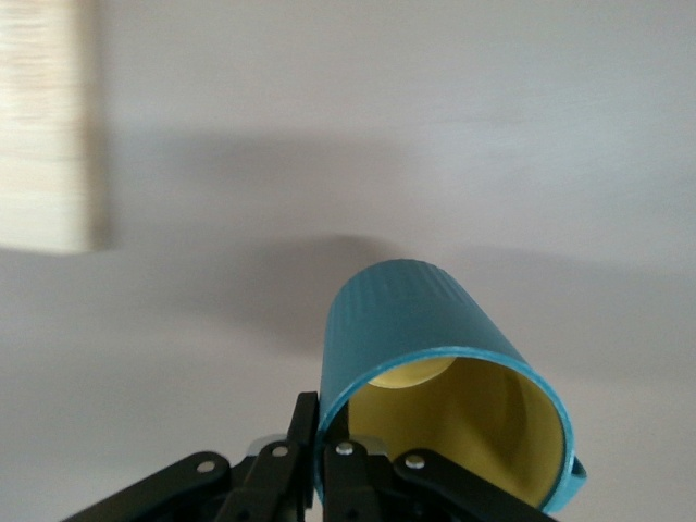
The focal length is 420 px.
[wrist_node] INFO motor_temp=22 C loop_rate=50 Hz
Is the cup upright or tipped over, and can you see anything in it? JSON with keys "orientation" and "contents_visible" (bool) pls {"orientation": "tipped over", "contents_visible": false}
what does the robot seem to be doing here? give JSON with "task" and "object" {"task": "grasping or holding", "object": "cup"}
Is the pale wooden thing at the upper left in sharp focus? No, its edges look soft and blurry.
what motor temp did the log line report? The log line reported a motor temp of 22 C.
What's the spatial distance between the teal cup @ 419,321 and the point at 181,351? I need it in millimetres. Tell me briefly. From the teal cup @ 419,321 to the point at 181,351 it is 245 millimetres.
